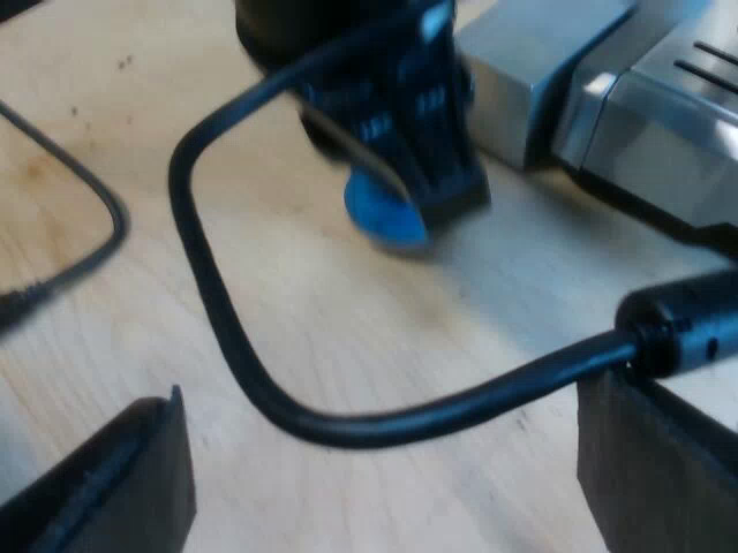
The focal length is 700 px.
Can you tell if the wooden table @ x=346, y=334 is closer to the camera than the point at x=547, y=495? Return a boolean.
false
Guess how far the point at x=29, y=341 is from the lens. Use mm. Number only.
309
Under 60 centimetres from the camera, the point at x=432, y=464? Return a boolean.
true
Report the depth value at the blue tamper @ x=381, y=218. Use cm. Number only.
30.4
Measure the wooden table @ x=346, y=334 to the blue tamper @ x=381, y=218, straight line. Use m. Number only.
0.052
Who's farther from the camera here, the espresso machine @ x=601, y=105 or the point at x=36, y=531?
espresso machine @ x=601, y=105
